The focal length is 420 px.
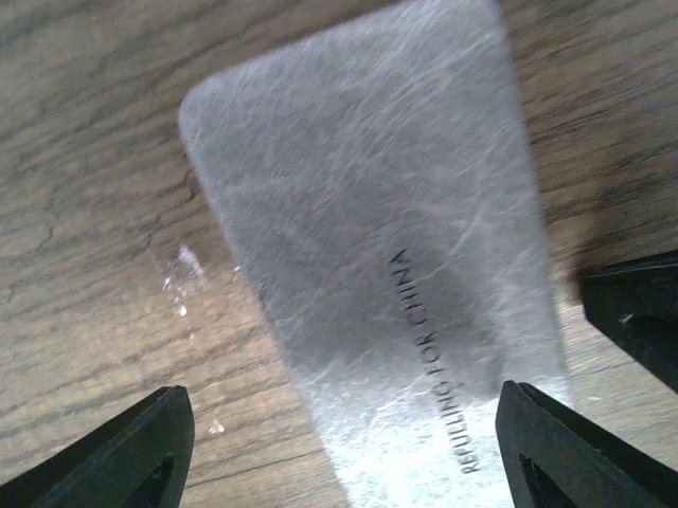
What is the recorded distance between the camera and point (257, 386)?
0.14 metres

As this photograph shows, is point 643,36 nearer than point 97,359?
Yes

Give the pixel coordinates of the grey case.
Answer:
[360, 212]

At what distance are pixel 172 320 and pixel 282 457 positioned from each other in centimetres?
6.6

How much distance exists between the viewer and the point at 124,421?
0.07 m

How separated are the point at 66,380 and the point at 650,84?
0.657 ft

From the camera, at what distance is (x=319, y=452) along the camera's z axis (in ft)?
0.50

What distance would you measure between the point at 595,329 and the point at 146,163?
0.487 ft

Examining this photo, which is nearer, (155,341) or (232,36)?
(232,36)

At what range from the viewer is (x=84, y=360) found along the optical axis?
0.14 metres

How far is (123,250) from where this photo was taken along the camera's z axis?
4.91 inches

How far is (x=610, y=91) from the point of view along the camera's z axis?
11.1cm

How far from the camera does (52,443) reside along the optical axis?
149mm

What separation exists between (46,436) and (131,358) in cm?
4.9

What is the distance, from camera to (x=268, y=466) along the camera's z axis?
0.15 m

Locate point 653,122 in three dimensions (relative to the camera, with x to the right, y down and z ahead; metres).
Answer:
(0.086, -0.037, 0.113)

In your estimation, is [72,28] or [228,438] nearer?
[72,28]

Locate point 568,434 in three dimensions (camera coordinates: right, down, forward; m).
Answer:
(0.037, 0.029, 0.067)
